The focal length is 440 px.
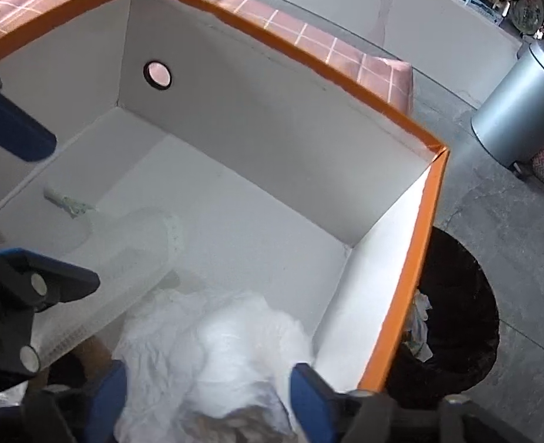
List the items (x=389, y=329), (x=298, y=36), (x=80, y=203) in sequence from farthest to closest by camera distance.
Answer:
1. (x=298, y=36)
2. (x=80, y=203)
3. (x=389, y=329)

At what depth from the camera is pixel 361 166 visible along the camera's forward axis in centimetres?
26.4

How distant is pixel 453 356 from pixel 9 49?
65.3 cm

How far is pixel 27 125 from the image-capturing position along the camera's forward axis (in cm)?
16.5

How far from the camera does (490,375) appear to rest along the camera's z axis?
0.844 meters

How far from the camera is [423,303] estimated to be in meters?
0.663

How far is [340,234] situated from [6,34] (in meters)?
0.244

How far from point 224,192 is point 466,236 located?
91.7 centimetres

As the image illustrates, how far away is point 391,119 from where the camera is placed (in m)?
0.235

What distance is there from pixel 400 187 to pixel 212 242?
0.123 meters

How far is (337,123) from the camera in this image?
0.252 meters

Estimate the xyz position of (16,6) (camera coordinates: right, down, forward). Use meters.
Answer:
(-0.250, -0.231, 0.358)

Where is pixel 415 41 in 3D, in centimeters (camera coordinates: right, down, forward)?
(49.2, -60.6, 134.4)

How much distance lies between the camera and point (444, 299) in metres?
0.655

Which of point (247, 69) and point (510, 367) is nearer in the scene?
point (247, 69)

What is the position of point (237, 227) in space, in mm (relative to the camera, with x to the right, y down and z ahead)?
(-23, 4, 292)

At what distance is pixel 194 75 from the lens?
0.270 metres

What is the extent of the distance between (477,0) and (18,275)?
1.568 metres

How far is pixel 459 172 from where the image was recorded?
46.96 inches

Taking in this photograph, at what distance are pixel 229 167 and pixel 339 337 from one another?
0.151m

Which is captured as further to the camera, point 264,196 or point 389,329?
point 264,196

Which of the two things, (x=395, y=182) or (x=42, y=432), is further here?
(x=395, y=182)

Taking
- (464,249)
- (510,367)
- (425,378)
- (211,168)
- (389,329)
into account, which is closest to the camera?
(389,329)
